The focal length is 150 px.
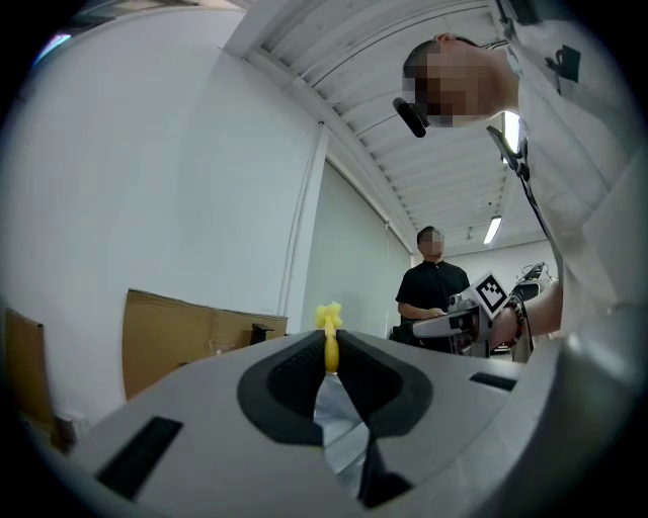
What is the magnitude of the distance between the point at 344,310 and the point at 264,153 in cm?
138.7

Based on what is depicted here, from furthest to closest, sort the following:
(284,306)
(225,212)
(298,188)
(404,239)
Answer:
(404,239)
(298,188)
(284,306)
(225,212)

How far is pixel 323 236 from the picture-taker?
52.63 inches

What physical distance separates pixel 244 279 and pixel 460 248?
4.79 metres

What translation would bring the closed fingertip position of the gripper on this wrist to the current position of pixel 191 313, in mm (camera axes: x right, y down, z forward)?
(-458, 133, 286)

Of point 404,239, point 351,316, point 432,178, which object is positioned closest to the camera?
point 351,316

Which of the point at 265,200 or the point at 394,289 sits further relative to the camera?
the point at 394,289

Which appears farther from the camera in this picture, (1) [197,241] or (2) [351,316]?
(2) [351,316]

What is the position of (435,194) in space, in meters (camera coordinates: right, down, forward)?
(1.873, -1.083, 2.195)

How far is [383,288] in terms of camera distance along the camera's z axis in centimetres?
210.6

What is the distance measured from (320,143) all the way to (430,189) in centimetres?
203.1

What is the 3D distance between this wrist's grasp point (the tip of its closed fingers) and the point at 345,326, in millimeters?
1411

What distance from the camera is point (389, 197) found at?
2249 mm

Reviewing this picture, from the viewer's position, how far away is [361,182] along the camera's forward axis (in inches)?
76.26

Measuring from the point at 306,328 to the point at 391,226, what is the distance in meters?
2.41

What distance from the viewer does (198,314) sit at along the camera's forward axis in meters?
0.41

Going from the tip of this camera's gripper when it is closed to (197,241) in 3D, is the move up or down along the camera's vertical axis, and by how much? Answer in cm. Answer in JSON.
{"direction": "up", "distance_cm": 11.5}

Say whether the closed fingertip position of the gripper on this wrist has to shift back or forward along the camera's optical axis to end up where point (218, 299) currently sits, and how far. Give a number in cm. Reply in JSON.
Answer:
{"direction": "forward", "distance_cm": 38.8}

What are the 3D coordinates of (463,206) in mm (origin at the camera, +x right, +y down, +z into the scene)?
(2578, -962, 2245)

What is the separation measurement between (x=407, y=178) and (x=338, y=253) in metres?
1.73

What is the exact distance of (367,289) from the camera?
5.770 feet

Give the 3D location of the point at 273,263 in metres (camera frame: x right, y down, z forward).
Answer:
(-0.255, 0.029, 0.714)

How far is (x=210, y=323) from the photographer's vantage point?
431 mm

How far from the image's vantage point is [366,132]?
1481 millimetres

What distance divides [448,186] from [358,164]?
5.188 feet

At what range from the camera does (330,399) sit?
1.293 feet

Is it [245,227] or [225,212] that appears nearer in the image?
[225,212]
